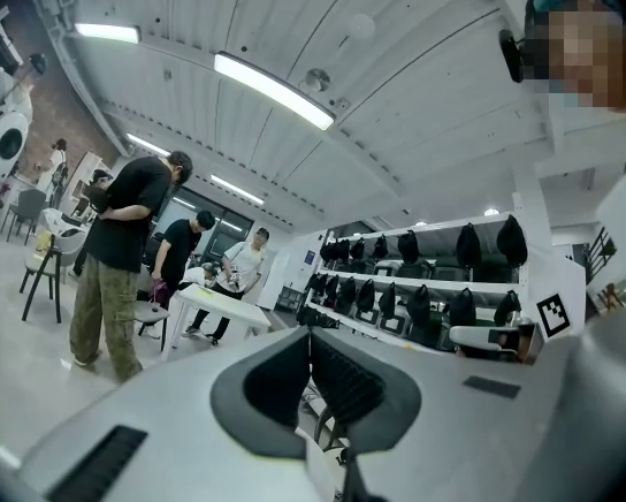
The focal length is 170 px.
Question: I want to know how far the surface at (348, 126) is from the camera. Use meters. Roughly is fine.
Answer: 1.7

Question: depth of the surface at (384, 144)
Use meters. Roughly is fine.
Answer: 1.7

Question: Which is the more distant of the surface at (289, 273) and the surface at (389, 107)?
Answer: surface at (289, 273)

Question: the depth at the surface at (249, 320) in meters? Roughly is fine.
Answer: 1.4

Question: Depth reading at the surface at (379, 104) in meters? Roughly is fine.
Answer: 1.3

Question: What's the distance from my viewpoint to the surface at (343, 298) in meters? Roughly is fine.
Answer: 1.6

